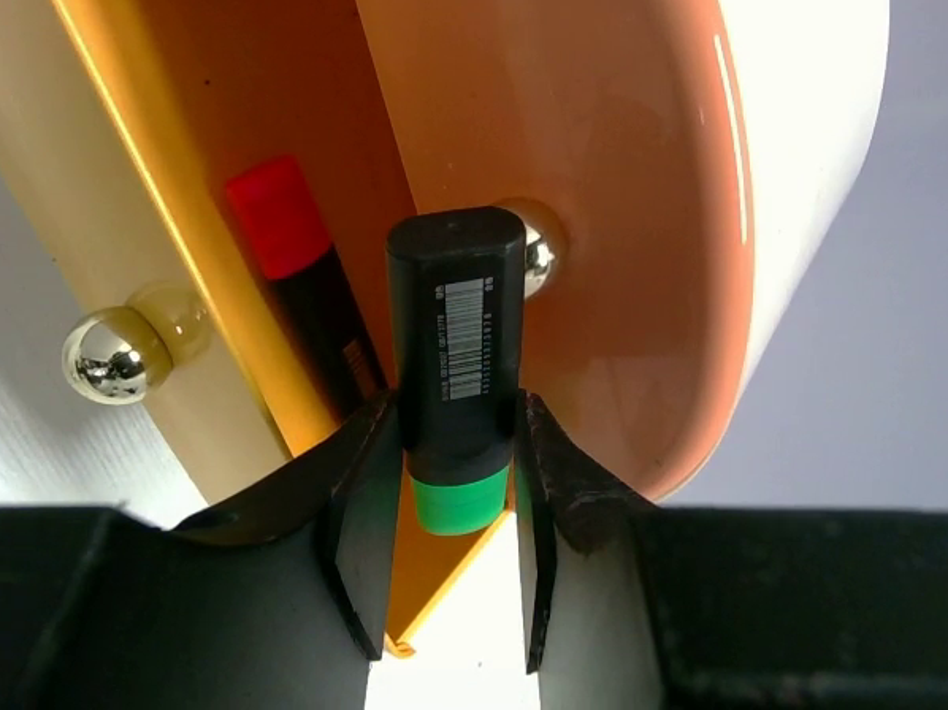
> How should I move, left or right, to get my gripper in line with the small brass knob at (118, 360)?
left
